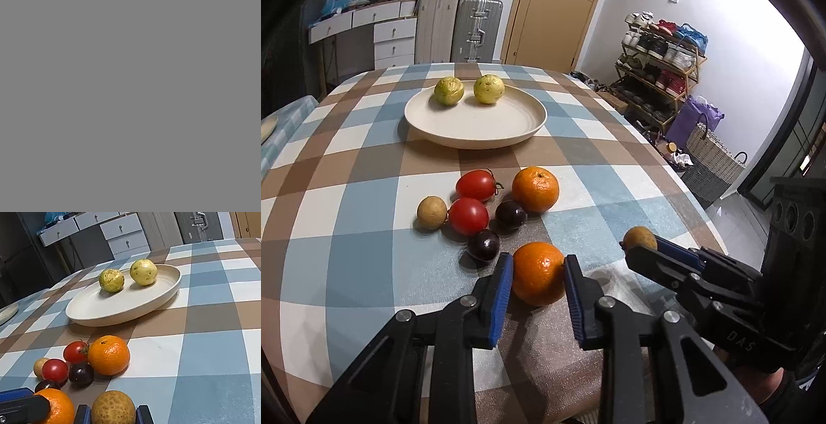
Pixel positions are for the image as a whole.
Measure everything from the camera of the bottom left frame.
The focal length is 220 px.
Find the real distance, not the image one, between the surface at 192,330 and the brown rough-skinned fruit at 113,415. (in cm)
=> Approximately 16.6 centimetres.
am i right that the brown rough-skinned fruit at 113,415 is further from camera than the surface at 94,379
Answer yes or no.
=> No.
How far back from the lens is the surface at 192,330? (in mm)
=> Approximately 240 millimetres.
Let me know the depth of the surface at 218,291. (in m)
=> Approximately 0.305 metres.
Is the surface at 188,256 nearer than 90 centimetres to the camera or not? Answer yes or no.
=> Yes.
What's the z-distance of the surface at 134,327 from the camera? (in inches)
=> Approximately 11.2 inches.
